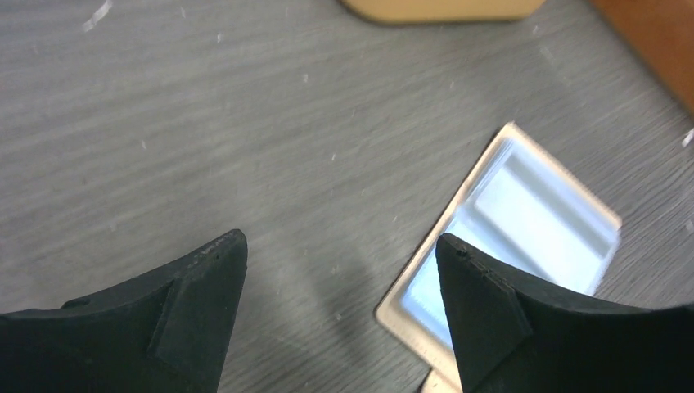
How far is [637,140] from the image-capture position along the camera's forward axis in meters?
0.28

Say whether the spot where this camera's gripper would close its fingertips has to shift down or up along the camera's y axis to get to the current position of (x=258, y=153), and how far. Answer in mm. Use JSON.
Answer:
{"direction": "up", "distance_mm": 42}

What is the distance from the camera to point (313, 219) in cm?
18.5

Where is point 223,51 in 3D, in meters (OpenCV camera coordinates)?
(-0.071, -0.084, 0.201)

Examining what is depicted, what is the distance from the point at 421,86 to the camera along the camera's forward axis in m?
0.23

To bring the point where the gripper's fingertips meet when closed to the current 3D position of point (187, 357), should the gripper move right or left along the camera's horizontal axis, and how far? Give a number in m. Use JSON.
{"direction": "left", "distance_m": 0.040}

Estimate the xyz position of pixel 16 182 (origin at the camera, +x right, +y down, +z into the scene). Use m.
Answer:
(-0.144, -0.007, 0.152)

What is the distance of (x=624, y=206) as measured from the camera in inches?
9.99

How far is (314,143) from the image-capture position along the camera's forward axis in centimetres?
19.9

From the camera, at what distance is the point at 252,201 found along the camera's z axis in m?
0.18

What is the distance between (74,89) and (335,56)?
0.14 meters

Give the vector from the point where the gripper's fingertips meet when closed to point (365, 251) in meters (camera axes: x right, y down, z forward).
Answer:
(0.012, 0.010, 0.038)

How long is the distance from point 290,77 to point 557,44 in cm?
23.3

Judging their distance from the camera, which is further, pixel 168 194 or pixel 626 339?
pixel 168 194

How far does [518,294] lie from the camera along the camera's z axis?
81 mm

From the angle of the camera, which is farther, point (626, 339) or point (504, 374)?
point (504, 374)

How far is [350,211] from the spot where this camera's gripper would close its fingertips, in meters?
0.04

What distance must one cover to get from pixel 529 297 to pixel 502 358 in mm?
20

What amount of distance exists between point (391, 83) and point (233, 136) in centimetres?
10.7

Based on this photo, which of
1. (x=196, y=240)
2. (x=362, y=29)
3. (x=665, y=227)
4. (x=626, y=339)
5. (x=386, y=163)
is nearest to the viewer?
(x=626, y=339)

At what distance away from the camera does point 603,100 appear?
0.938 ft

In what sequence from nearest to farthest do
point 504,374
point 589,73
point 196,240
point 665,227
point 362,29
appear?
1. point 504,374
2. point 196,240
3. point 362,29
4. point 665,227
5. point 589,73

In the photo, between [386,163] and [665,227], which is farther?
[665,227]

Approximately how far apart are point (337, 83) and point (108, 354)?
18.7cm

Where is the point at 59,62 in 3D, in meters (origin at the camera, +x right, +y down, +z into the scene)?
(-0.142, -0.067, 0.173)

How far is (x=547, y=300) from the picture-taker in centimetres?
7.5

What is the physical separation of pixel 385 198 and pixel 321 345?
8.5 cm
